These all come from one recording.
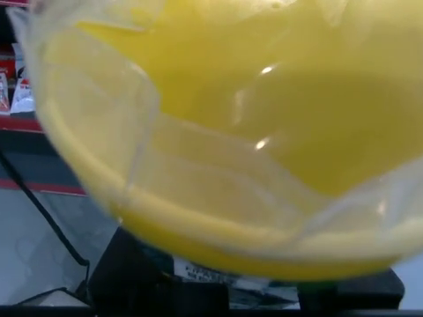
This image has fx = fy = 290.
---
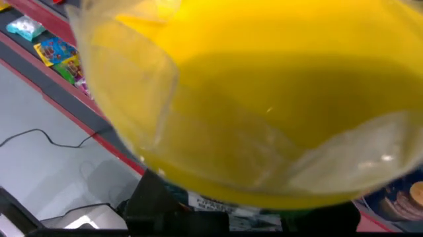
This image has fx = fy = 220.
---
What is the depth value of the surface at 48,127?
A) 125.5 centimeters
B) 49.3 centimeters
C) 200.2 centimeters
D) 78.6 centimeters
A
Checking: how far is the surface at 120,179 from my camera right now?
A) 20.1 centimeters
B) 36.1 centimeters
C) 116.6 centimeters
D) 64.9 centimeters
C
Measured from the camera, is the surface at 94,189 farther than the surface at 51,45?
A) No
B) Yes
B
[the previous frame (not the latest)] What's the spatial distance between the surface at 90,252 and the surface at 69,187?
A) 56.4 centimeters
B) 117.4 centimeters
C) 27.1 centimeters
C
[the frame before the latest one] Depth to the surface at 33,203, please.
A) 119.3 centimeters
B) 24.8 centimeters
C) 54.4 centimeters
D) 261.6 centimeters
A
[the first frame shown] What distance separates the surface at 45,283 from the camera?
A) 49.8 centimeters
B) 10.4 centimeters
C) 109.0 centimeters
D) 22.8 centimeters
C
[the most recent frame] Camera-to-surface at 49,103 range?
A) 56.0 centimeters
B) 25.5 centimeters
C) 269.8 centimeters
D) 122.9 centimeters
D
